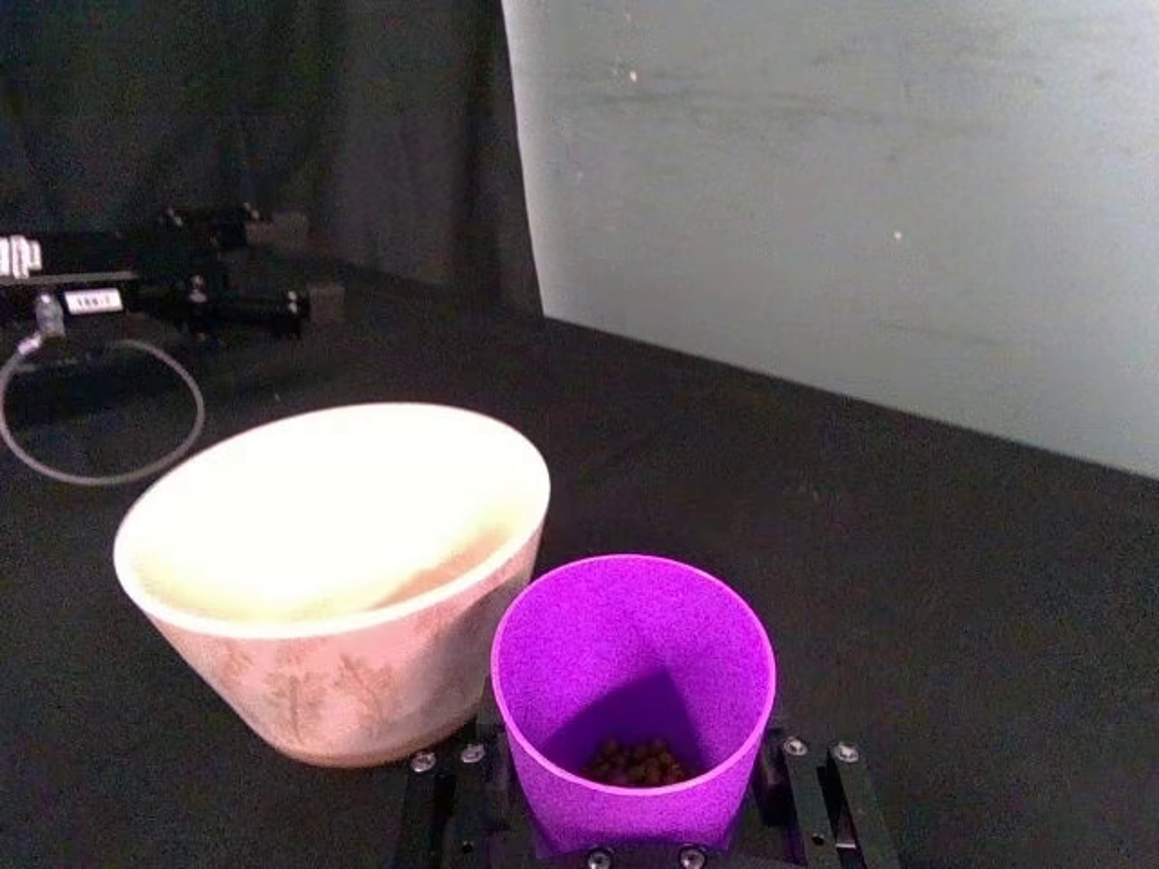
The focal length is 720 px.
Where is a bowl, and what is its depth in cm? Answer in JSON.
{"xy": [328, 545], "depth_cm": 29.1}
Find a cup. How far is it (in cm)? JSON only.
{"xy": [634, 661], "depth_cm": 16.6}
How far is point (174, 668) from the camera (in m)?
0.267
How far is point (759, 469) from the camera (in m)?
0.389
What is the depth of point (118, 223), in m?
0.722
